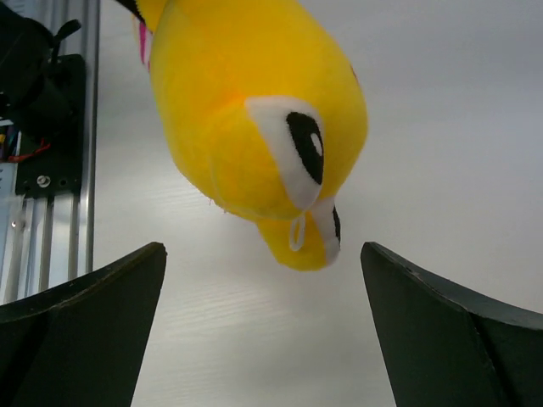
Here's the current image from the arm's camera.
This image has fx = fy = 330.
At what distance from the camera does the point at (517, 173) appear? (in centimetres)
36.3 cm.
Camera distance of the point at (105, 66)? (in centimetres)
43.9 cm.
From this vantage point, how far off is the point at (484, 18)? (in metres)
0.442 m.
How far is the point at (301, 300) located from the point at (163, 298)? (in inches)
5.4 in.
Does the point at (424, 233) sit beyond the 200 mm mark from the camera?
Yep.
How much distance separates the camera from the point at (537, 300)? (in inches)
12.5 in.
